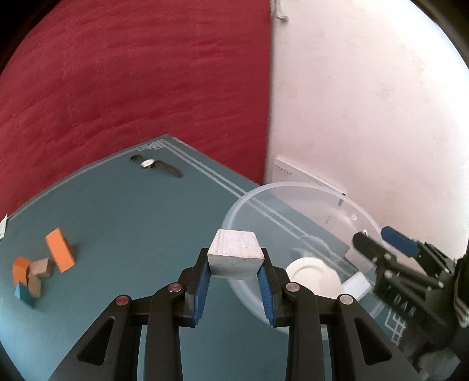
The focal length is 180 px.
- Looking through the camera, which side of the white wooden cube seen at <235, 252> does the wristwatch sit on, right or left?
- Left.
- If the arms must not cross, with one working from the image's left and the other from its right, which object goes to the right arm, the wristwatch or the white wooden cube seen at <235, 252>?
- The white wooden cube.
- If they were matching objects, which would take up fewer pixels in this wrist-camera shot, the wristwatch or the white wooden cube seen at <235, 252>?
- The wristwatch.
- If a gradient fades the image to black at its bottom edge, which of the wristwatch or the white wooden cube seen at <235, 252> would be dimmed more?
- The white wooden cube.
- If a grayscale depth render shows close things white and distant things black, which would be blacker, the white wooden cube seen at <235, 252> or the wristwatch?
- The wristwatch.
